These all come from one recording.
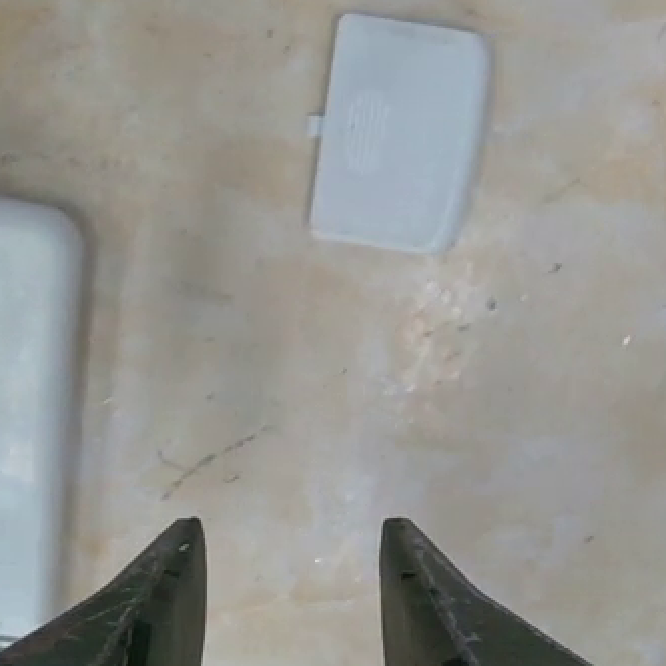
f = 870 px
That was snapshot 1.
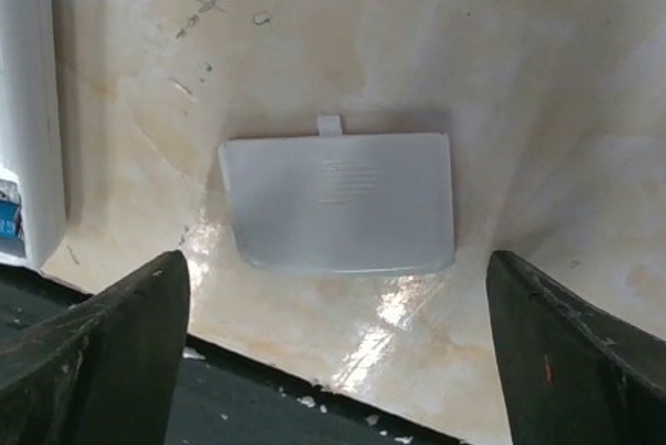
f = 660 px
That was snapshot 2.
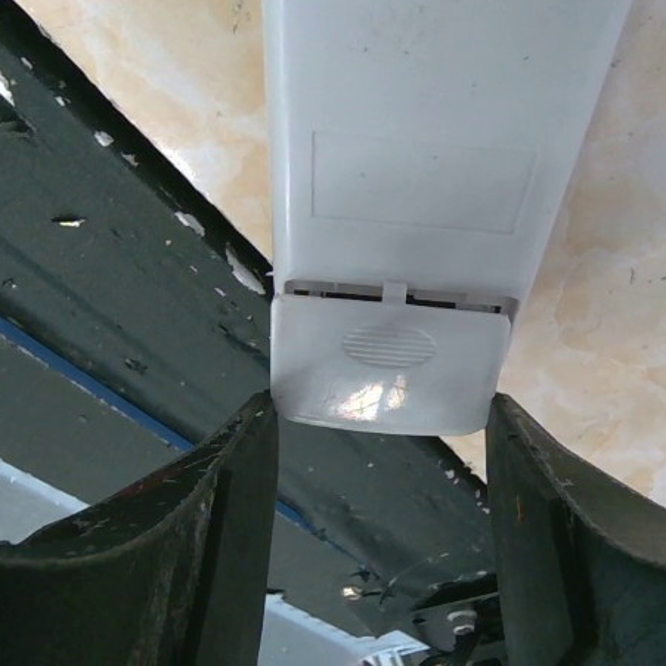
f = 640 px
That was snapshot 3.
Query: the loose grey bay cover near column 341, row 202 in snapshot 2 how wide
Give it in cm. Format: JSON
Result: {"estimate_cm": 5.1}
